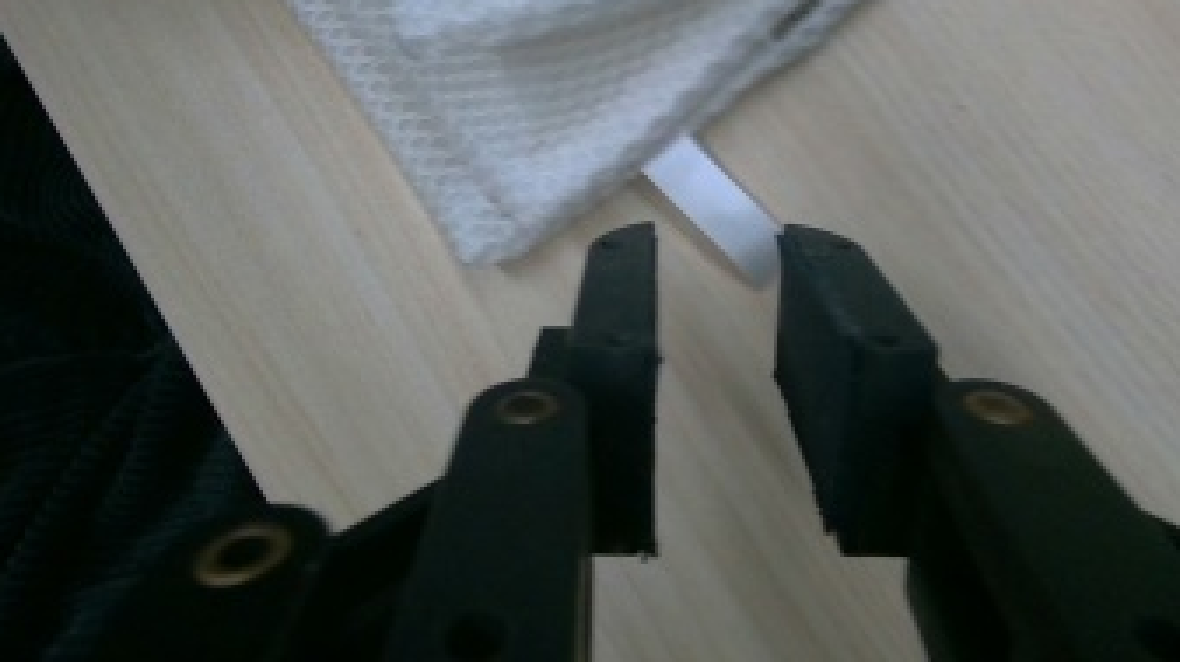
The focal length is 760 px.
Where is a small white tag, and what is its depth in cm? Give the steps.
Pixel: (712, 211)
Opposite edges: (700, 231), (739, 191)
Size in the image = √((739 - 700)² + (231 - 191)²) = 56 px
True size ≈ 1.0 cm
Depth = focal length × true size / size in the image = 760 × 1.0 / 56 = 13.6 cm
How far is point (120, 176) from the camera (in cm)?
16.1
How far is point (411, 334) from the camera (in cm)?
14.8
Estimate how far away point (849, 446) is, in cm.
7.4
